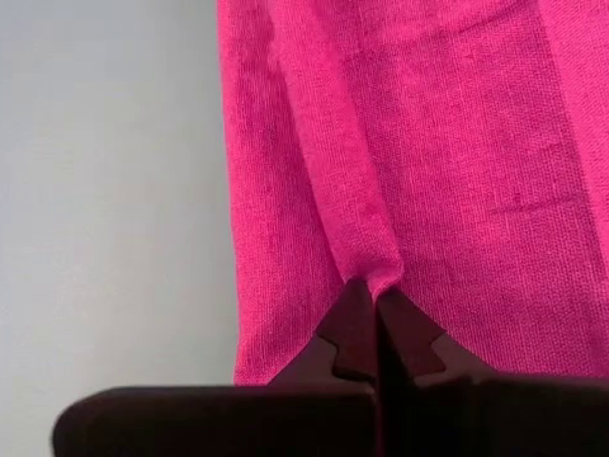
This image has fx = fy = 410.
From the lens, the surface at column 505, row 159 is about 11.5 centimetres away.
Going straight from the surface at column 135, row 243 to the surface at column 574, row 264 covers 12.9 centimetres.
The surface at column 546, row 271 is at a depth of 10.8 centimetres.
